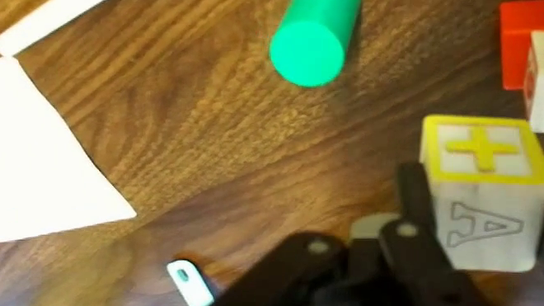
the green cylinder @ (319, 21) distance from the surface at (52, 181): 24.7 cm.
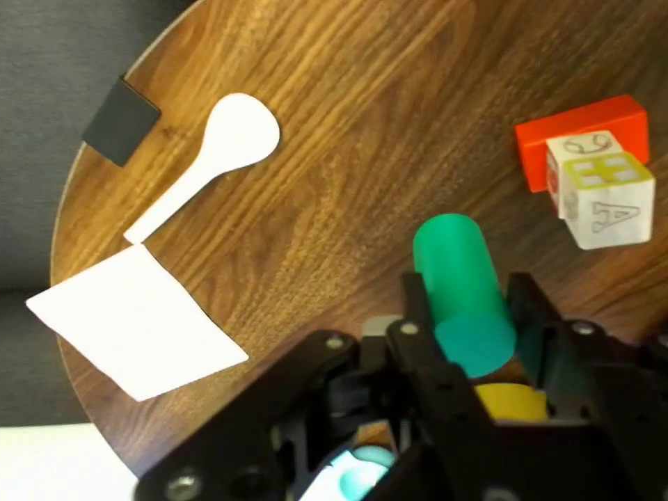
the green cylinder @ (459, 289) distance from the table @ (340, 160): 16.2 cm.
